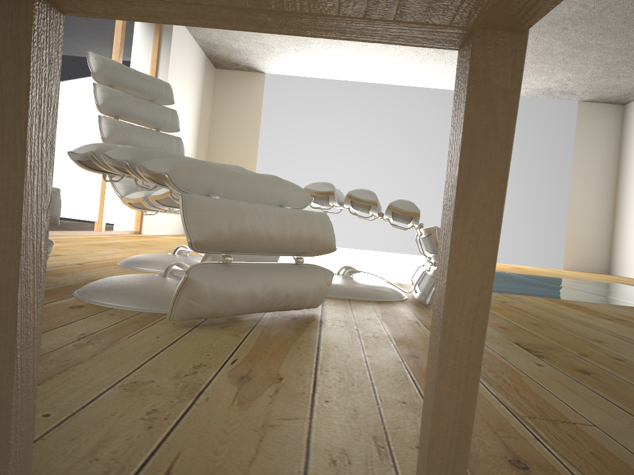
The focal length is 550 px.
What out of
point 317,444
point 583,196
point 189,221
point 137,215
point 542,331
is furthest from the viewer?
point 583,196

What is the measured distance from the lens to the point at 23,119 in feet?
1.19

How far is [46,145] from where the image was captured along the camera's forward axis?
15.4 inches

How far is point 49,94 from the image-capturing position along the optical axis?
39 cm

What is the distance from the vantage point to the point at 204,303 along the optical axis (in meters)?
1.23

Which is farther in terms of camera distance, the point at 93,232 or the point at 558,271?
the point at 558,271

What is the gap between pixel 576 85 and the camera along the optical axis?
23.6 ft

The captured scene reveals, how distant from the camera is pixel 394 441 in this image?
0.67 m

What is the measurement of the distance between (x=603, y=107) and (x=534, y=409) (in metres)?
8.23

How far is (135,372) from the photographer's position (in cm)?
86

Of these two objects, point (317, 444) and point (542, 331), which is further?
point (542, 331)

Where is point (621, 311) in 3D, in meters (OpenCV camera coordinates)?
(1.44, 0.43, 2.59)

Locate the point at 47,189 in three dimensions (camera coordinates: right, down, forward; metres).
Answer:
(-0.20, -0.02, 0.40)

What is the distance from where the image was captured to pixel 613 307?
2.75 metres

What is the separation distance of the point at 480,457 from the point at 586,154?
824cm

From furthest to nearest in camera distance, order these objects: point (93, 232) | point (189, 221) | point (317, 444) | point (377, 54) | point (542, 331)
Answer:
point (377, 54)
point (93, 232)
point (542, 331)
point (189, 221)
point (317, 444)

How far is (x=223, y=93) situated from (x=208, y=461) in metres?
7.90

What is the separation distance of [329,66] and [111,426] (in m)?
7.19

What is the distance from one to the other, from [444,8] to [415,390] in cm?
72

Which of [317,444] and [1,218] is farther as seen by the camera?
[317,444]

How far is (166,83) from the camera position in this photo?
2.95 metres

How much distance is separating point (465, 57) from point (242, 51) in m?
7.18

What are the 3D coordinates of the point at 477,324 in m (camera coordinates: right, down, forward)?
(0.11, 0.07, 0.37)
